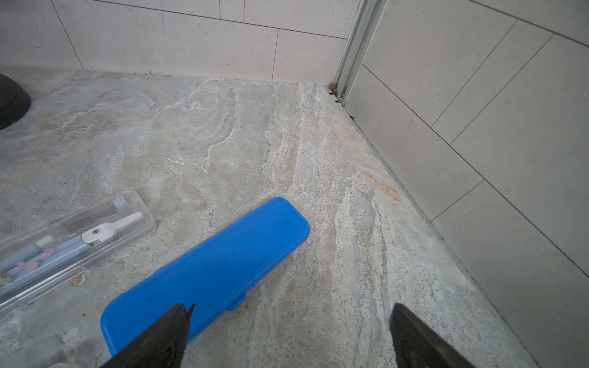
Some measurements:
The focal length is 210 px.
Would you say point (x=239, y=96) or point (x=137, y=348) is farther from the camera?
Looks like point (x=239, y=96).

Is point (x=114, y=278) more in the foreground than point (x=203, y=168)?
Yes

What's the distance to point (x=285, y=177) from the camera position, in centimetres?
Roughly 25.2 centimetres from the viewpoint.

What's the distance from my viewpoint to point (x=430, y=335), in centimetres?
The camera is 7.1 centimetres from point (x=430, y=335).

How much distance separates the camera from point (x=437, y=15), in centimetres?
28.2 centimetres.

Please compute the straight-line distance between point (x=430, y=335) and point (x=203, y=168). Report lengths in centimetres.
Looks like 23.1 centimetres.

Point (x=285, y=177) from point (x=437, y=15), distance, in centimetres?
About 29.6 centimetres, straight-line.

